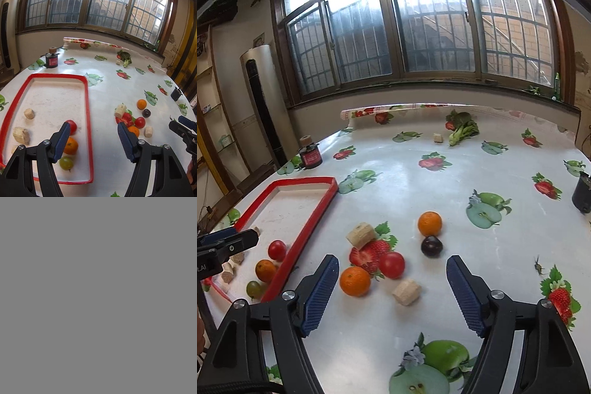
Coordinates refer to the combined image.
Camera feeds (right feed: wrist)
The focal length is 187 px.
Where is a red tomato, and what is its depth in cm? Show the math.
Pixel: (391, 264)
Opposite edges: (378, 265), (405, 265)
Size in the image = 405 − 378 = 27 px
Physical size ≈ 3.1 cm
Distance from the camera = focal length × physical size / size in the image = 187 × 3.1 / 27 = 21.5 cm
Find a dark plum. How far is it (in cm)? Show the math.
Pixel: (431, 246)
Opposite edges: (426, 256), (437, 237)
Size in the image = √((437 − 426)² + (256 − 237)²) = 22 px
Physical size ≈ 2.6 cm
Distance from the camera = focal length × physical size / size in the image = 187 × 2.6 / 22 = 22.1 cm
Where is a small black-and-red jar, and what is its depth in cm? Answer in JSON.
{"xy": [310, 154], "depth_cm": 46.6}
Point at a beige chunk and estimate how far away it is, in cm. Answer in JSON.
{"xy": [406, 291], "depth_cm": 18.0}
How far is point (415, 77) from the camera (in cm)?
118.1
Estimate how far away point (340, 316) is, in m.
0.19
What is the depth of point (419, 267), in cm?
22.4
